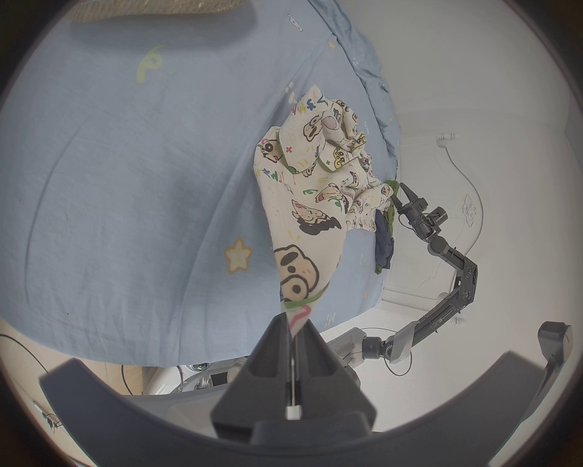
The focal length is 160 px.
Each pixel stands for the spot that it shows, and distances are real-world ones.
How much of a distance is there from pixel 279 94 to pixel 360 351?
70.7 cm

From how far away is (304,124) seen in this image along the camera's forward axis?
0.16 metres

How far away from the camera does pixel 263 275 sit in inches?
7.56

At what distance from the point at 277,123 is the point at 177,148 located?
0.433 feet

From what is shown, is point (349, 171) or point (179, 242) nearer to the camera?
point (179, 242)

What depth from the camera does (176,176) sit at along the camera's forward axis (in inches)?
4.30

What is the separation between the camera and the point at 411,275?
83.0 cm

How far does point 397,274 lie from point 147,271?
3.775ft

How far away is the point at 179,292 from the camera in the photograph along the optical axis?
0.384 feet

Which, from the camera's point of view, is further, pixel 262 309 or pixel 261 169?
pixel 262 309

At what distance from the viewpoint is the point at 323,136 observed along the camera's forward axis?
0.717ft

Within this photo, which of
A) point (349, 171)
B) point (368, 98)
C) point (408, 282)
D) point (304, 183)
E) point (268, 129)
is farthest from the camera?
point (408, 282)

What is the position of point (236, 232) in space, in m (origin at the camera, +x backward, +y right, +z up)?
(-0.159, -0.057, 0.002)

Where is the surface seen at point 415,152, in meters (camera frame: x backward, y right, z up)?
(-1.005, 1.027, 0.676)

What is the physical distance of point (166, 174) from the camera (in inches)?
4.04

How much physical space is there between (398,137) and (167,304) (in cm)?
122.7

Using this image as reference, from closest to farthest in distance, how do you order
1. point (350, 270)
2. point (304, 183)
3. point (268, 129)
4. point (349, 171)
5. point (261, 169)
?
point (261, 169) → point (268, 129) → point (304, 183) → point (349, 171) → point (350, 270)

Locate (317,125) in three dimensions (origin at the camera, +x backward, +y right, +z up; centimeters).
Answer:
(-16.5, 3.1, 12.9)

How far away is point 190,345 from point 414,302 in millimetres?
1113

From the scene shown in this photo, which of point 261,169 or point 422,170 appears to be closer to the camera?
point 261,169

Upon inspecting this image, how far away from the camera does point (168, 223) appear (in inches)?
4.28

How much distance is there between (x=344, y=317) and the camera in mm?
445

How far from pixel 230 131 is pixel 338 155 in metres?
0.19
